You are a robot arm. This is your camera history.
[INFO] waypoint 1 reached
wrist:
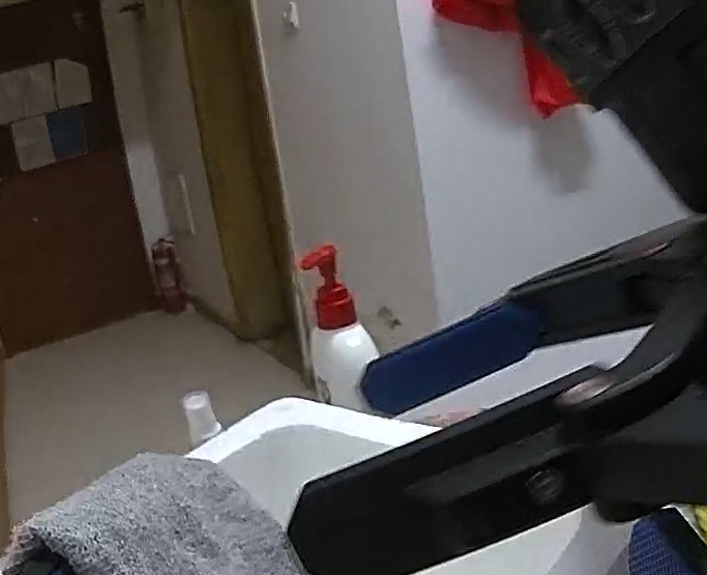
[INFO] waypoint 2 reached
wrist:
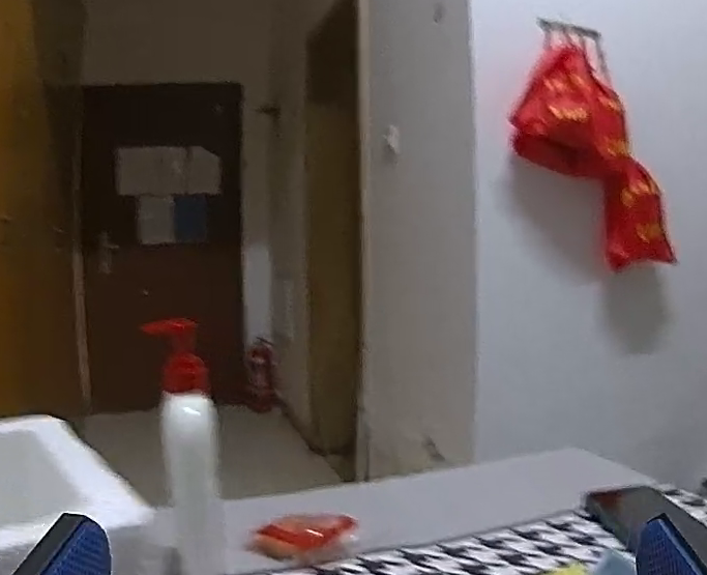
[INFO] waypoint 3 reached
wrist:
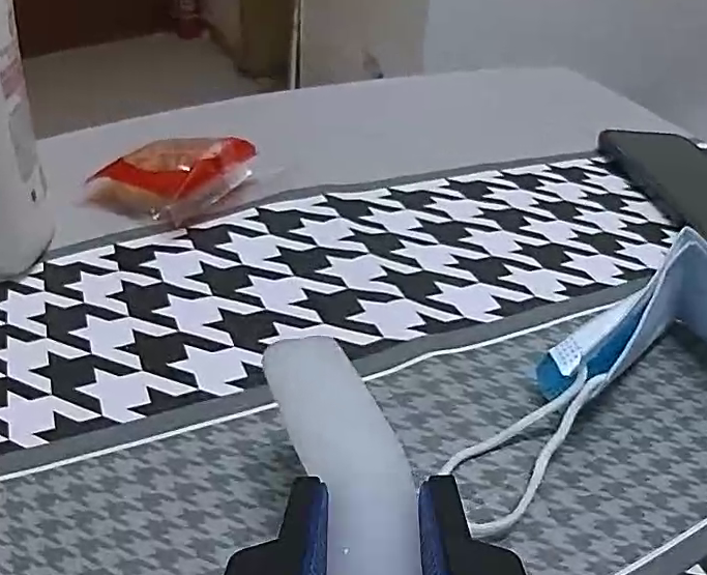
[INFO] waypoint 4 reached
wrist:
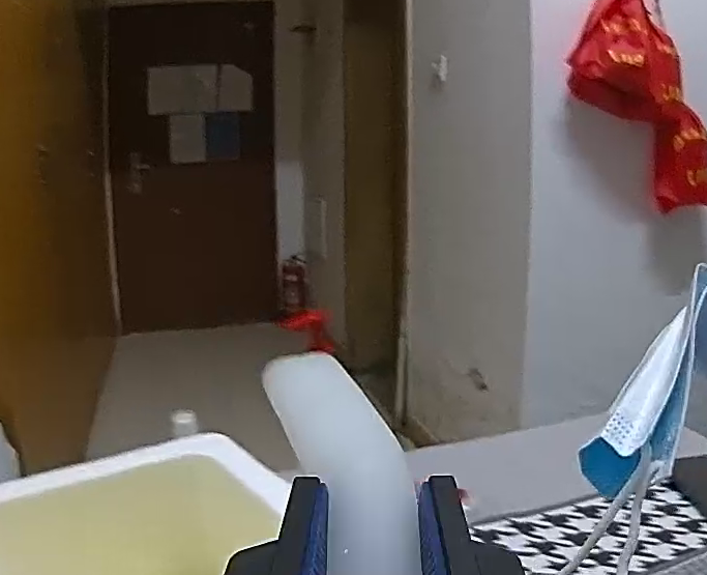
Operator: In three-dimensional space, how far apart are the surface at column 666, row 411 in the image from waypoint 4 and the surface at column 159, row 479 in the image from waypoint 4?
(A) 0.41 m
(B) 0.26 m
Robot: (B)
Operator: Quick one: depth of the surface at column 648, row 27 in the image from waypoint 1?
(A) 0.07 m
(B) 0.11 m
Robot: (B)
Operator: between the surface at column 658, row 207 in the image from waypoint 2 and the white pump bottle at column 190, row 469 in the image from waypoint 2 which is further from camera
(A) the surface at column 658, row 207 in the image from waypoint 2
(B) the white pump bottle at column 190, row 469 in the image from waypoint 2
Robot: (A)
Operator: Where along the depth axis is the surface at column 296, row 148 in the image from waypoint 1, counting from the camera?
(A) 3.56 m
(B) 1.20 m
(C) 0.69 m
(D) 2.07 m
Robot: (D)
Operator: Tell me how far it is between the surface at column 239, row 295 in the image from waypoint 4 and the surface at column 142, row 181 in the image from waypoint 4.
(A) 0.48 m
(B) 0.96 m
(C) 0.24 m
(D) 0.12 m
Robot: (B)
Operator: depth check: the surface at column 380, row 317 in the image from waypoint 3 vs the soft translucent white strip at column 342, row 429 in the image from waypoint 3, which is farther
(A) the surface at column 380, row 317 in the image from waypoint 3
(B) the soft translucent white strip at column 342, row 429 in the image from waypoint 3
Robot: (A)
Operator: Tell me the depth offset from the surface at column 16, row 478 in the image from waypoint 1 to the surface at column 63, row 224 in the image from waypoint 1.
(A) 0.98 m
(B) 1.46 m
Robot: (B)
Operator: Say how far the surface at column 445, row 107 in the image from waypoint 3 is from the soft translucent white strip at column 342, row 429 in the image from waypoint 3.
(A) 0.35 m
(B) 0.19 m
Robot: (A)
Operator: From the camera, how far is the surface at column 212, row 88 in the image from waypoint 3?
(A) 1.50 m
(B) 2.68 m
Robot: (B)
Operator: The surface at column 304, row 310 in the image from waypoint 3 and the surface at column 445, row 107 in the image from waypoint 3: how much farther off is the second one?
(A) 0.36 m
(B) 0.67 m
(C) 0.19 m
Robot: (C)
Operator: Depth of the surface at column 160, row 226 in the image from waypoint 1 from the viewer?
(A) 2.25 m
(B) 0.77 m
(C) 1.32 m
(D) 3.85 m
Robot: (D)
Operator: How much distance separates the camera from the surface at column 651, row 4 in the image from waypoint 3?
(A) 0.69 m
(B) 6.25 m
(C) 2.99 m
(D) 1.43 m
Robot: (D)
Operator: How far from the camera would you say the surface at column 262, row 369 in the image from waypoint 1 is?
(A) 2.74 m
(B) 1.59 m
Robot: (A)
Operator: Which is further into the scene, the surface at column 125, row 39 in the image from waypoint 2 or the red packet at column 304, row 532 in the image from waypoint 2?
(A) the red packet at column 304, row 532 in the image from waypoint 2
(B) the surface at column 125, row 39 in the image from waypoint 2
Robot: (B)
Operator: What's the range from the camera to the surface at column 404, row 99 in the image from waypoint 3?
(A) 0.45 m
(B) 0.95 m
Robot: (A)
